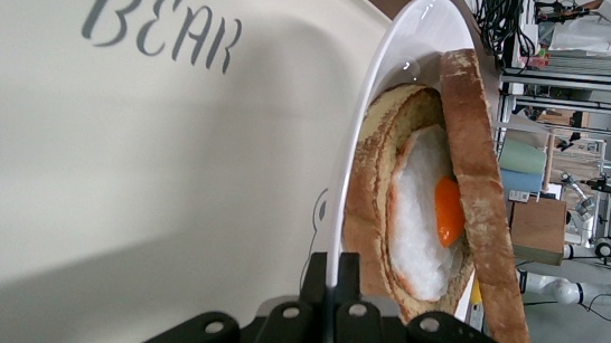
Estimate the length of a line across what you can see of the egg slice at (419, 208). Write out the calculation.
True size ≈ 7.9 cm
Edges: (411, 136), (431, 301)
Apparent size = √((431 − 411)² + (301 − 136)²) = 166 px
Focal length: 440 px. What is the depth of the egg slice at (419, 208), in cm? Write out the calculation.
Depth = focal length × true size ÷ apparent size = 440 × 7.9 ÷ 166 = 20.9 cm
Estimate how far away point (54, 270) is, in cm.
15.2
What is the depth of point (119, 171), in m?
0.172
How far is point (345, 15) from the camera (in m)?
0.331
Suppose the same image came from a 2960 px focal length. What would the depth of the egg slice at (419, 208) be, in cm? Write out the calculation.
Depth = focal length × true size ÷ apparent size = 2960 × 7.9 ÷ 166 = 140.9 cm
